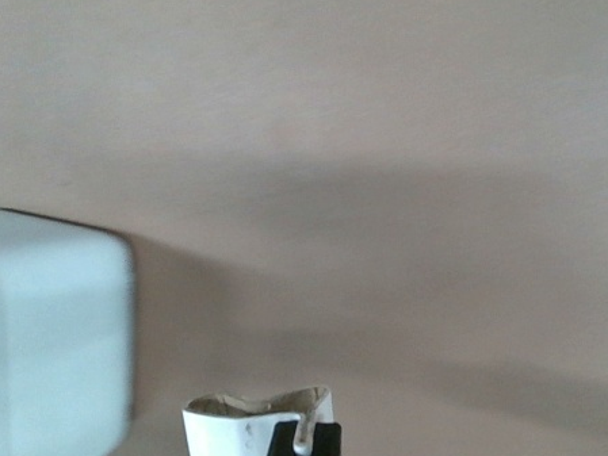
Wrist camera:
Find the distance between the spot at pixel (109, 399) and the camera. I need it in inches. 11.9
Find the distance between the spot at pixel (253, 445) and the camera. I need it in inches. 6.3
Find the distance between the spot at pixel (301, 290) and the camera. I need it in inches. 10.7
